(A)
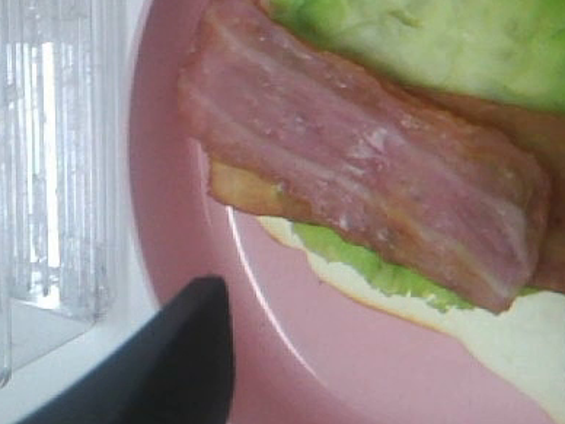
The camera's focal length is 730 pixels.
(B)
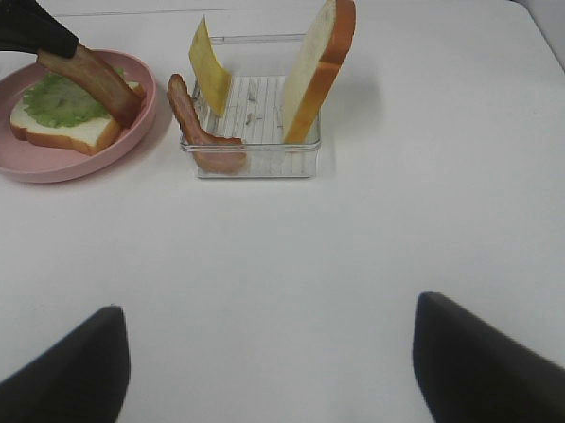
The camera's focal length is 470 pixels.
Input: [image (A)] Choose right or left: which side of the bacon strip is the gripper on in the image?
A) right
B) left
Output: B
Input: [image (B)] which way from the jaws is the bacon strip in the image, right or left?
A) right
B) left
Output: B
